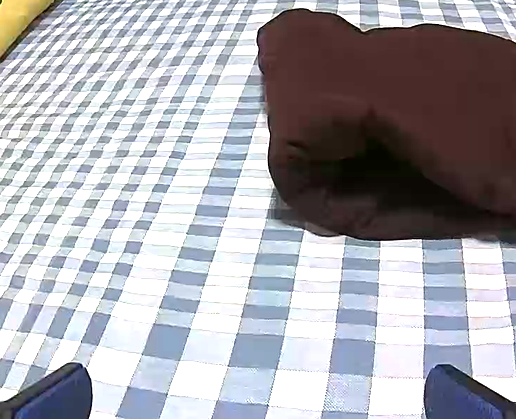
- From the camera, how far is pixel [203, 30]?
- 72.0 cm
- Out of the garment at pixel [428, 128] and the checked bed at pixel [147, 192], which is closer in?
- The garment
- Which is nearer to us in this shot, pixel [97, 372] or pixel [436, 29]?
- Pixel [97, 372]
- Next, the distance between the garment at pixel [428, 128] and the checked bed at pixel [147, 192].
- 25.9 cm
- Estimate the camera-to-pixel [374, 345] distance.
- 34.5 cm
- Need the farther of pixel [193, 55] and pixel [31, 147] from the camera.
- Pixel [193, 55]
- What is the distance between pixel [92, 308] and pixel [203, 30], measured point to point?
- 47.1 cm
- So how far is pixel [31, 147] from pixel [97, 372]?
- 32.3 cm
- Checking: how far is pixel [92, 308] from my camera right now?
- 39.2 cm
